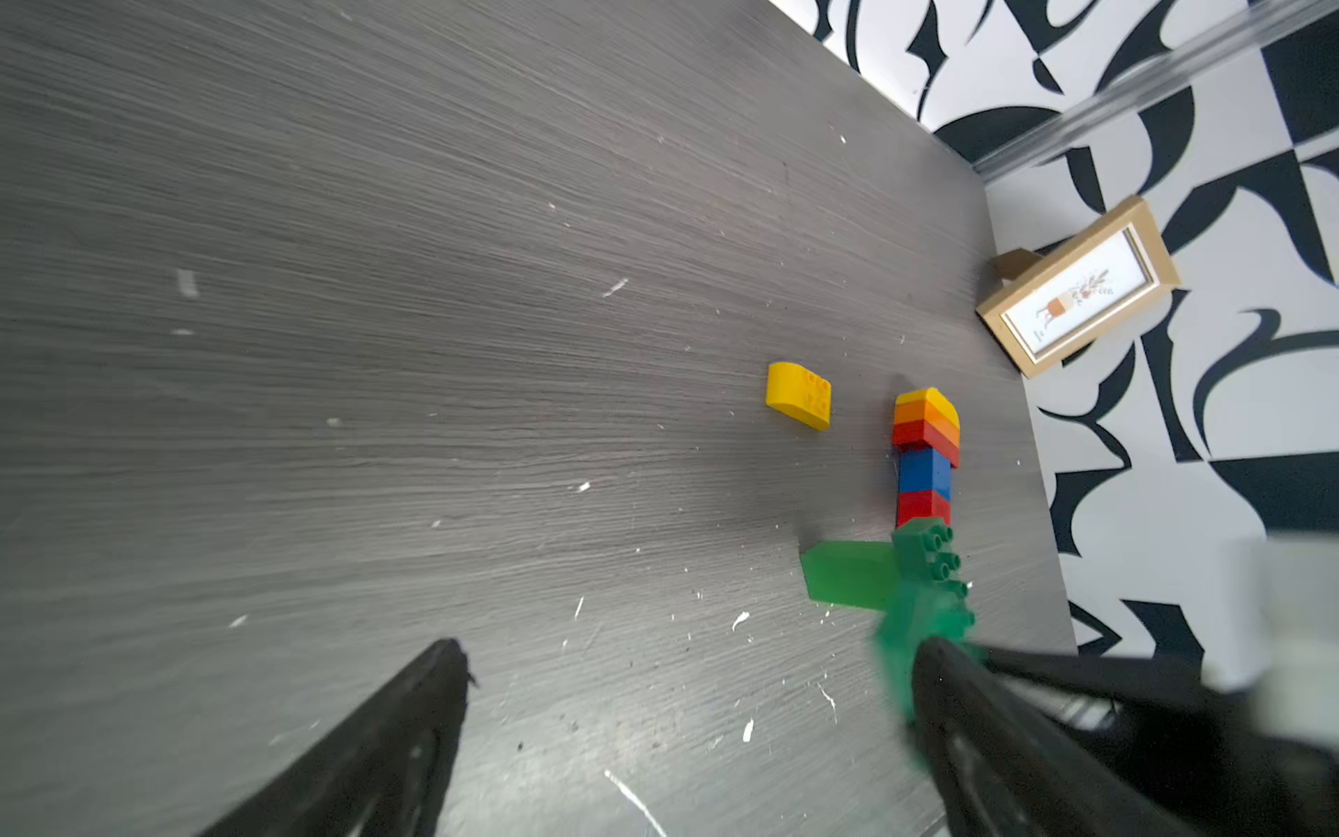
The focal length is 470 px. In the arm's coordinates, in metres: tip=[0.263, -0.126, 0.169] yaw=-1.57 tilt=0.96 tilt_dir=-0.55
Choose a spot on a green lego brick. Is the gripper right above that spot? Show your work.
Green lego brick: at (853, 577)
Going straight down, the gripper lands at: (482, 607)
Offset right in the picture ~ 0.222 m
Offset up in the picture ~ 0.008 m
Picture right, in the arm's axes = (cos(yaw), sin(yaw)) = (cos(-1.57), sin(-1.57)) = (0.001, -1.000)
Picture up, in the arm's axes = (-sin(yaw), cos(yaw)) = (1.000, 0.001)
Move = offset right * picture right + offset up * picture up = 0.222 * (0.001, -1.000) + 0.008 * (1.000, 0.001) = (0.008, -0.222) m
Target = tip + move = (0.263, -0.126) + (0.008, -0.222) = (0.271, -0.348) m
Length of the move = sqrt(0.008**2 + (-0.222)**2) = 0.222 m
Lined up (within 0.02 m)? 0.222 >= 0.02, so no
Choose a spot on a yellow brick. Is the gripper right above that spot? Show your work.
Yellow brick: at (797, 390)
Going straight down, the gripper lands at: (482, 607)
Offset right in the picture ~ 0.203 m
Offset up in the picture ~ 0.131 m
Picture right, in the arm's axes = (cos(yaw), sin(yaw)) = (cos(-1.57), sin(-1.57)) = (0.001, -1.000)
Picture up, in the arm's axes = (-sin(yaw), cos(yaw)) = (1.000, 0.001)
Move = offset right * picture right + offset up * picture up = 0.203 * (0.001, -1.000) + 0.131 * (1.000, 0.001) = (0.131, -0.203) m
Target = tip + move = (0.263, -0.126) + (0.131, -0.203) = (0.394, -0.329) m
Length of the move = sqrt(0.131**2 + (-0.203)**2) = 0.242 m
Lined up (within 0.02 m)? 0.242 >= 0.02, so no
